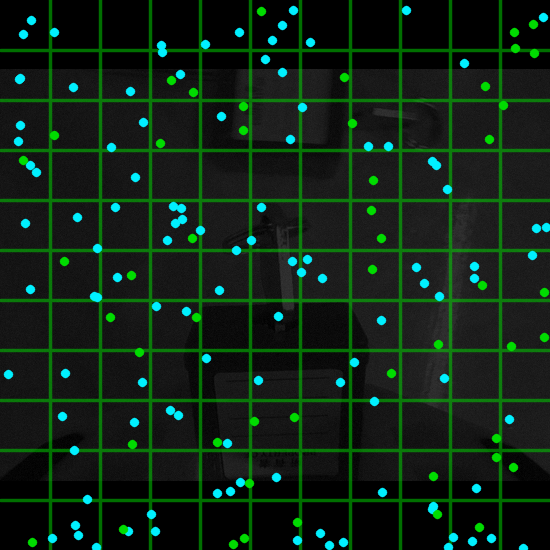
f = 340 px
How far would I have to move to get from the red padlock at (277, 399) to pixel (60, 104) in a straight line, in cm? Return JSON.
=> {"value_cm": 14.3}
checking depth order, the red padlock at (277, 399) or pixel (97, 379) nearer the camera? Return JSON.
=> {"value": "red padlock at (277, 399)"}
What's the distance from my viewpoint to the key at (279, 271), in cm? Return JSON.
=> {"value_cm": 7.3}
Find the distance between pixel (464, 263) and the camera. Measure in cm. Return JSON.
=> {"value_cm": 13.2}
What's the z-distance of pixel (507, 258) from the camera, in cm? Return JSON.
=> {"value_cm": 13.2}
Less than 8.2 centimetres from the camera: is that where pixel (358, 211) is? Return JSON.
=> {"value": false}
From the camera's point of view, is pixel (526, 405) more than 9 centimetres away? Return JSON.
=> {"value": true}
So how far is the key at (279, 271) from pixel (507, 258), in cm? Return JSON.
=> {"value_cm": 10.8}
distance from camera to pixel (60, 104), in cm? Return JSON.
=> {"value_cm": 13.4}
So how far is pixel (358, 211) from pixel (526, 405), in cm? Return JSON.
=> {"value_cm": 10.0}
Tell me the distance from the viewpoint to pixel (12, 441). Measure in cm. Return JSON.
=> {"value_cm": 13.1}
